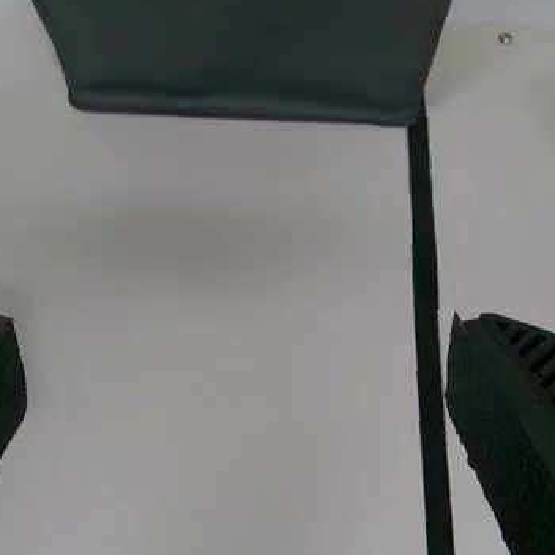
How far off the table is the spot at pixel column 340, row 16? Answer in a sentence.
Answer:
It's 10.6 cm up.
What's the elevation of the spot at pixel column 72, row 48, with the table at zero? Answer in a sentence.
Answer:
It's 6.4 cm up.
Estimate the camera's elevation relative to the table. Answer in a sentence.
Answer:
It's 42.9 cm up.
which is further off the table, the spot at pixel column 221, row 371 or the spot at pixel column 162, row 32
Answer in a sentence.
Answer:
The spot at pixel column 162, row 32 is higher.
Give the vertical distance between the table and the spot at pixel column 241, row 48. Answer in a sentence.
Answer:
It's 7.1 cm up.
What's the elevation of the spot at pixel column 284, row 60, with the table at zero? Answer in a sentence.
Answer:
Its height is 6.2 cm.
